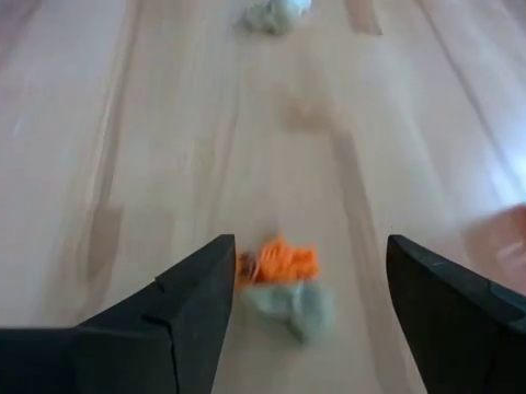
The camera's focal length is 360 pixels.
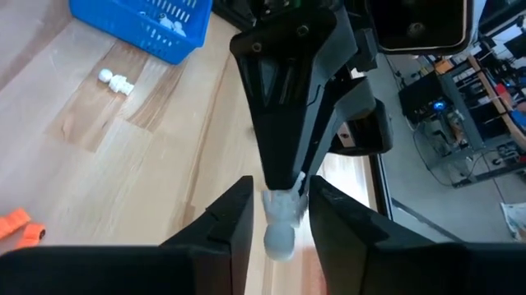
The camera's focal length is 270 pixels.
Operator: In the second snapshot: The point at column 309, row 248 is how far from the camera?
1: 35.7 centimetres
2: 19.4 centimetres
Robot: 1
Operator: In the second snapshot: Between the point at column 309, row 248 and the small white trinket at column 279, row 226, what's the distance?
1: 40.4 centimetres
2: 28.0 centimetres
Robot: 2
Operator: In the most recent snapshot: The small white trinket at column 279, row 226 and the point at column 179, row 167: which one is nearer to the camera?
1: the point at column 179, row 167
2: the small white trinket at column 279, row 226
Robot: 2
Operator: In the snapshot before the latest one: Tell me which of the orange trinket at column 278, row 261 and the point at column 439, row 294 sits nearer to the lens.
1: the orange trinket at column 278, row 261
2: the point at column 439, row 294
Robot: 2
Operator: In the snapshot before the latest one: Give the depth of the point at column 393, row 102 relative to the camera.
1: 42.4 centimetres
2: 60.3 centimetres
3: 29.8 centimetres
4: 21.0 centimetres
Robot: 4
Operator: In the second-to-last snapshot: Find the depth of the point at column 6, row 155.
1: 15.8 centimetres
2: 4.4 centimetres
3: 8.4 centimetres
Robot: 1
